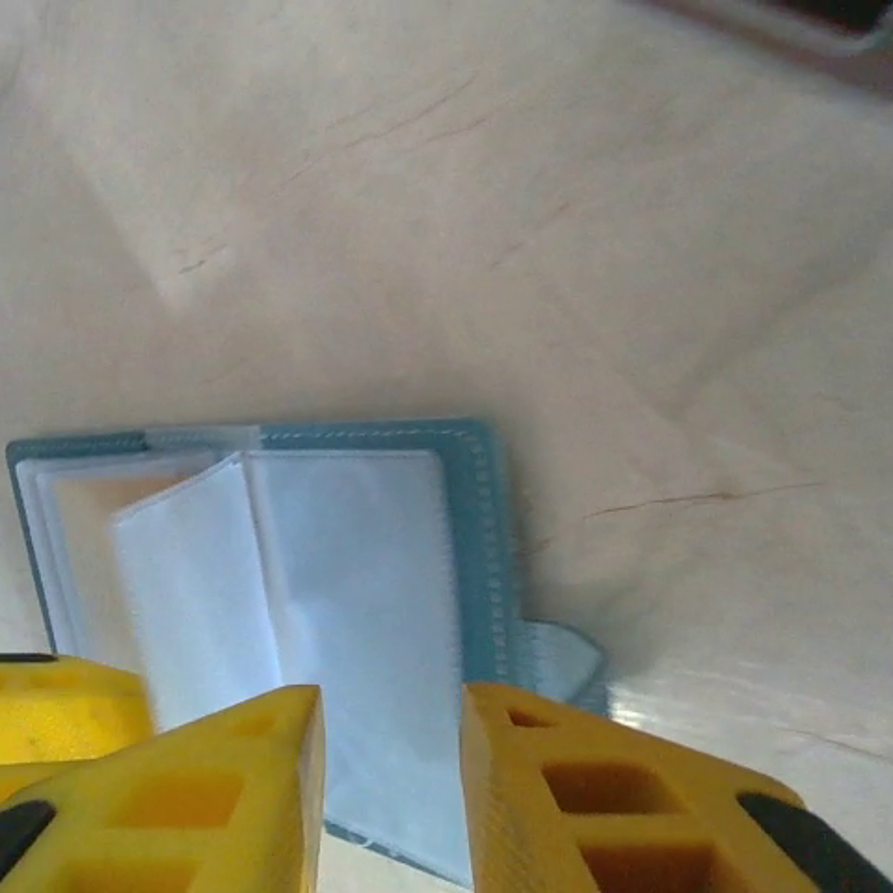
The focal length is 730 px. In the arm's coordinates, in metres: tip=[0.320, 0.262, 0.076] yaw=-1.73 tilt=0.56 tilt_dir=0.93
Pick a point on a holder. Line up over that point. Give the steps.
Holder: pixel (350, 559)
Going straight down, the gripper lands at: (542, 564)
Offset right in the picture ≈ -0.043 m
Offset up in the picture ≈ -0.005 m
Picture right, in the arm's axes = (cos(yaw), sin(yaw)) = (cos(-1.73), sin(-1.73)) = (-0.159, -0.987)
Picture up, in the arm's axes = (-sin(yaw), cos(yaw)) = (0.987, -0.159)
Move = offset right · picture right + offset up · picture up = -0.043 · (-0.159, -0.987) + (-0.005) · (0.987, -0.159) = (0.002, 0.043) m
Target = tip + move = (0.320, 0.262) + (0.002, 0.043) = (0.322, 0.305) m
Length of the move = √(0.002² + 0.043²) = 0.043 m
Already lined up (within 0.02 m)? 0.043 ≥ 0.02, so no
